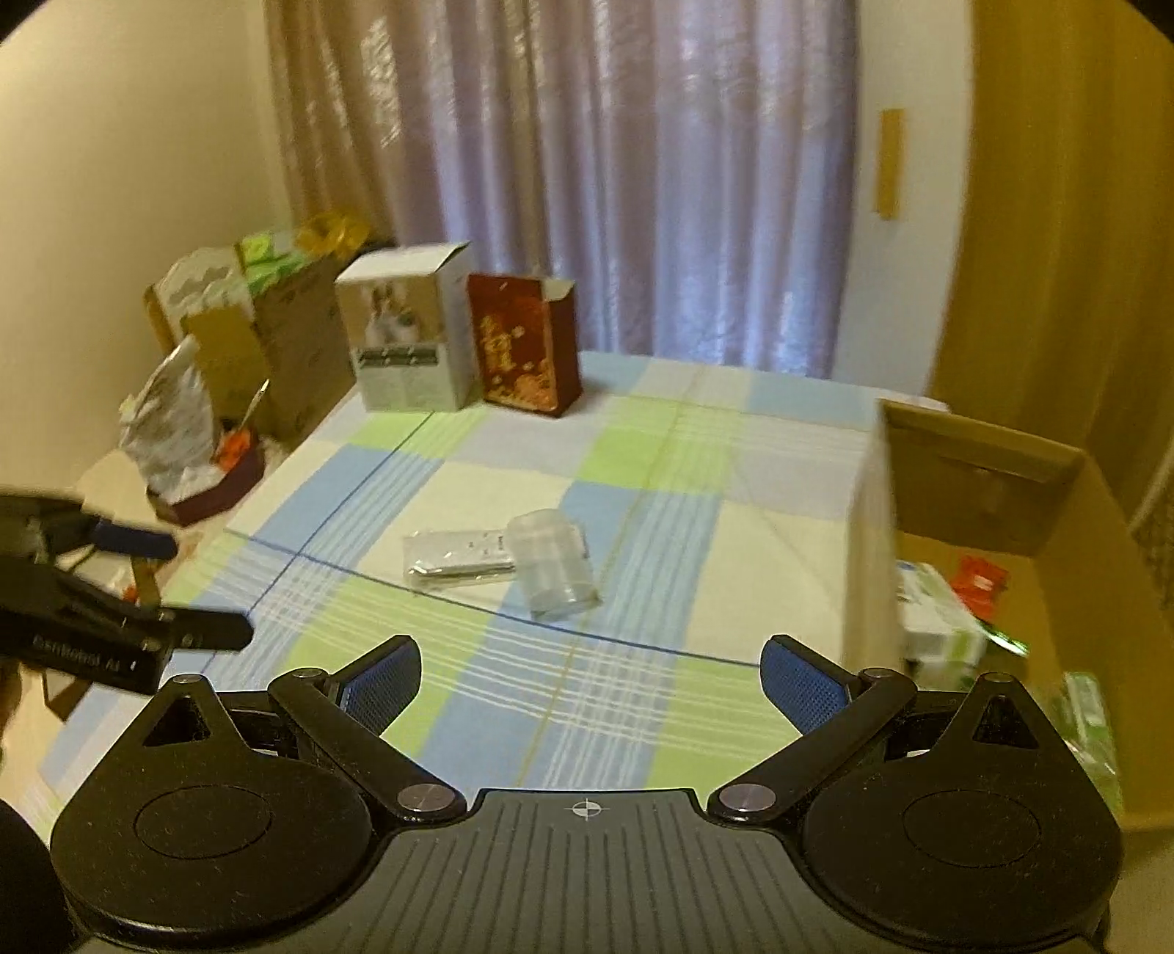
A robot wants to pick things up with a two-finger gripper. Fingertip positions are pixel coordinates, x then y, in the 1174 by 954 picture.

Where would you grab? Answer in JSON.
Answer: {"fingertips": [[483, 589], [499, 521]]}

